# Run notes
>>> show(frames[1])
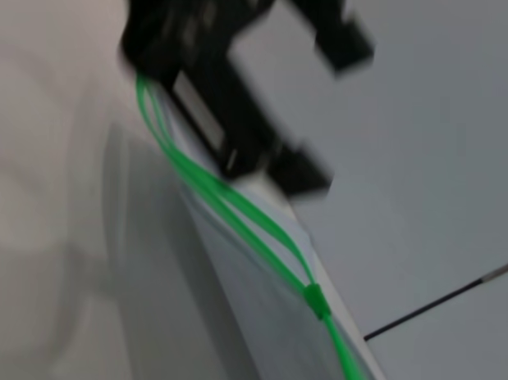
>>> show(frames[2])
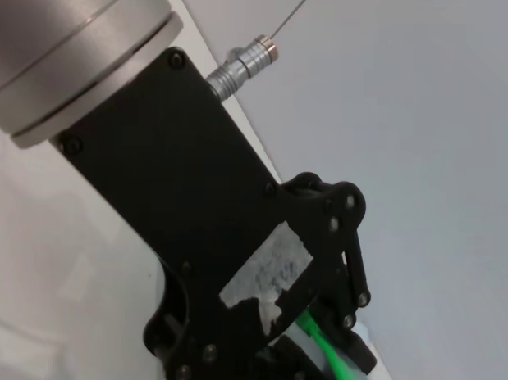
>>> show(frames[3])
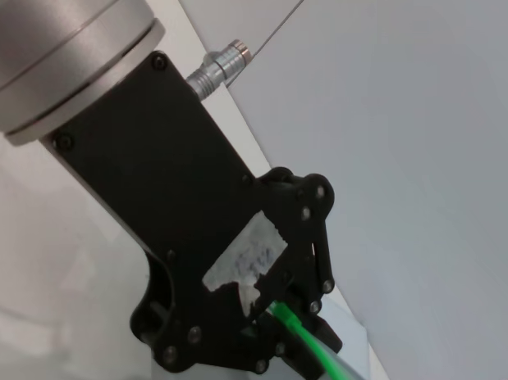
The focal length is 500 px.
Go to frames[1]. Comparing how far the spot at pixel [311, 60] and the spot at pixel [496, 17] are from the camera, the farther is the spot at pixel [311, 60].
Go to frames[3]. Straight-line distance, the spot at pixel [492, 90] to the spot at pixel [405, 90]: 2.9 inches.
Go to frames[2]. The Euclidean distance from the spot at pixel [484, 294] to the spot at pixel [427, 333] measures 2.4 inches.
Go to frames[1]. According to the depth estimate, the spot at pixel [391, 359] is 16.8 inches from the camera.
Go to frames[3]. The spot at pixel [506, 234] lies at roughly 14.7 inches from the camera.
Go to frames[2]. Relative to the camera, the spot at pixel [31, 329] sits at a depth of 9.4 inches.
